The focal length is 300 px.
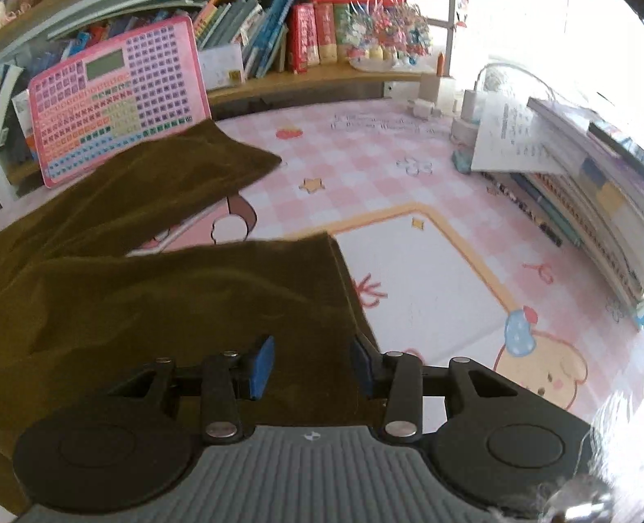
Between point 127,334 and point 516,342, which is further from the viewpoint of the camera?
point 516,342

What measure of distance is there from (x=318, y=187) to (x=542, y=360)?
9.99 inches

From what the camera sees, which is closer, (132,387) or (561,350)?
(132,387)

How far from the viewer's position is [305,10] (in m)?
0.416

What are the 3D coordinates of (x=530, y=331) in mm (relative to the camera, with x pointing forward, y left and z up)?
(185, -156, -51)

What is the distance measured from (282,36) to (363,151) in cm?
31.7

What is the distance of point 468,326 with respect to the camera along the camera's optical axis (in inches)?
7.56

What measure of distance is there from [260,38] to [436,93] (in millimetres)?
325

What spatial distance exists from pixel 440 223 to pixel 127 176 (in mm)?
333

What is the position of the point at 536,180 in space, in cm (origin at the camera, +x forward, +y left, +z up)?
(29.5, -26.0, 9.9)

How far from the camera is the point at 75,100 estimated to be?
32.1 cm

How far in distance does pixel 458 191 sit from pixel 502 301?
0.465 ft

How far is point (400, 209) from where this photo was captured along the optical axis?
10.92 inches

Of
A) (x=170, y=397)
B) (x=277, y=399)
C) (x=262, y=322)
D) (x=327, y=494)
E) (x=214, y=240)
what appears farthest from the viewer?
(x=214, y=240)

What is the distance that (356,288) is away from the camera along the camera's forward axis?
21.6 centimetres

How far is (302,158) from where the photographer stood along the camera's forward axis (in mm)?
342

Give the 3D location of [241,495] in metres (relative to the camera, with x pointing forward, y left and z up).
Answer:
(0.037, 0.013, -0.038)

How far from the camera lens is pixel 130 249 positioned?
24.3 centimetres

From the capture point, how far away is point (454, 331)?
0.190 m

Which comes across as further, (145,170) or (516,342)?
(145,170)

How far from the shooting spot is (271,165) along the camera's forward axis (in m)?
0.325

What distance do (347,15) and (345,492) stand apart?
0.715 metres

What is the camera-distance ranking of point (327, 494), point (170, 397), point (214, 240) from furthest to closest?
point (214, 240) > point (170, 397) > point (327, 494)
